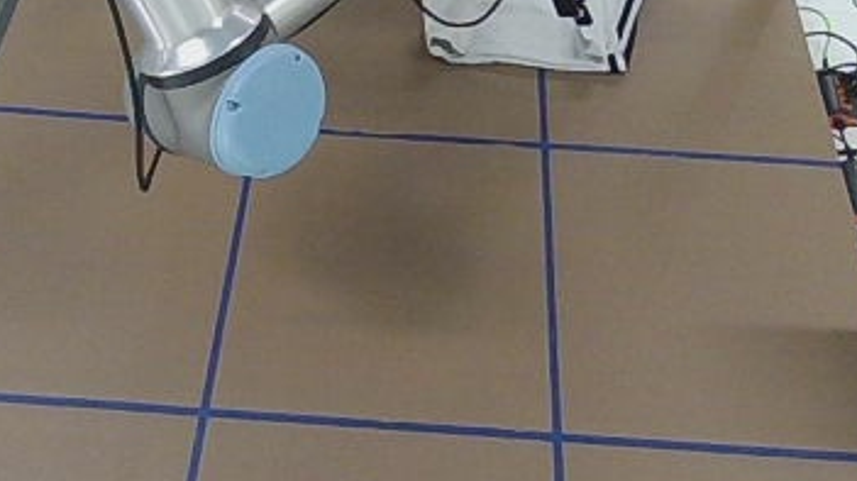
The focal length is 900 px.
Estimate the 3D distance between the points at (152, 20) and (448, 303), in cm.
54.2
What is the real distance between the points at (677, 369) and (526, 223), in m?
0.254
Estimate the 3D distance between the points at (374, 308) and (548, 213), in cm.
26.5
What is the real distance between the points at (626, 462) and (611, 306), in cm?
19.0
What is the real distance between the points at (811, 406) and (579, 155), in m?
0.414
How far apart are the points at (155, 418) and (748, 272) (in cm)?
73.8
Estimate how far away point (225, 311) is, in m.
1.095
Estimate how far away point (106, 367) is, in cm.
105.5
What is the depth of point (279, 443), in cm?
100.5
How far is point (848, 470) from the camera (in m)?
0.985
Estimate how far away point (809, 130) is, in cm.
125.8
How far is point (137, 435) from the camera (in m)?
1.008
